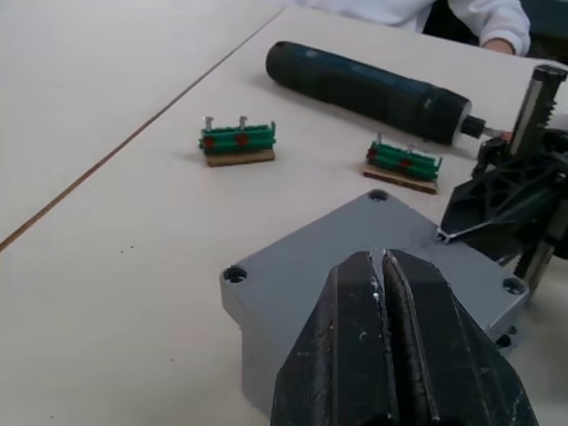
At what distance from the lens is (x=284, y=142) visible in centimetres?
34.1

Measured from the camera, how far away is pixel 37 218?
25.6 cm

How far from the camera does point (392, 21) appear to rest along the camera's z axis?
95.6 centimetres

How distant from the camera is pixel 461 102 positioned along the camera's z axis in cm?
34.8

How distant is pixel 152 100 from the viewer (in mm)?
367

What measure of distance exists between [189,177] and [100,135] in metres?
0.071

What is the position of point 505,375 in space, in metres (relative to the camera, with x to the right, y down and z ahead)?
(0.029, 0.021, 0.061)

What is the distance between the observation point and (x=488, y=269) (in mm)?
157

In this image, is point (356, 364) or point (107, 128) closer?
point (356, 364)

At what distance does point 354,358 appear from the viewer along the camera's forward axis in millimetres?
63

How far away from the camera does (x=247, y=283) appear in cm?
15.5

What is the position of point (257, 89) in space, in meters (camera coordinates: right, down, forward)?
(-0.021, -0.100, 0.405)

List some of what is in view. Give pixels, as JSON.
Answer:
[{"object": "lid", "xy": [341, 254]}]

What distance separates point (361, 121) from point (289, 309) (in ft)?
0.866

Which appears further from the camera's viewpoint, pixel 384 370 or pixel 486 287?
pixel 486 287

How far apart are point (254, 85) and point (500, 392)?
14.88 inches

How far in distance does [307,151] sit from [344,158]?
26mm

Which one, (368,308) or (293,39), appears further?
(293,39)
